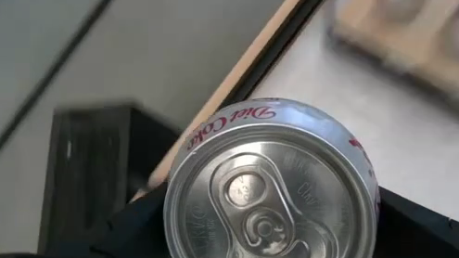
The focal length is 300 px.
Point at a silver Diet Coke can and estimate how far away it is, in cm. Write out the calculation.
Location: (271, 205)
Opposite edges: (164, 203), (379, 203)
Apparent size = 379 - 164 = 215 px
Physical size ≈ 6.1 cm
Distance = focal length × physical size / apparent size = 300 × 6.1 / 215 = 8.5 cm
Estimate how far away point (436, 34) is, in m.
0.333
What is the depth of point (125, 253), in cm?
6.5
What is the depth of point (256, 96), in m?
0.414
